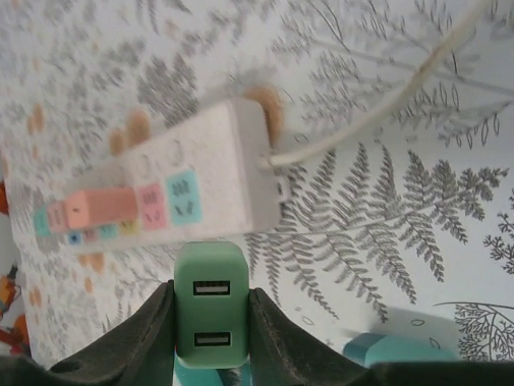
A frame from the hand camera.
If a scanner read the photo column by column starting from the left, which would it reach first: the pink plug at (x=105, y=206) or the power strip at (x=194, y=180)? the pink plug
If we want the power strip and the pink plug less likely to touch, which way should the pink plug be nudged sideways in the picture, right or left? left
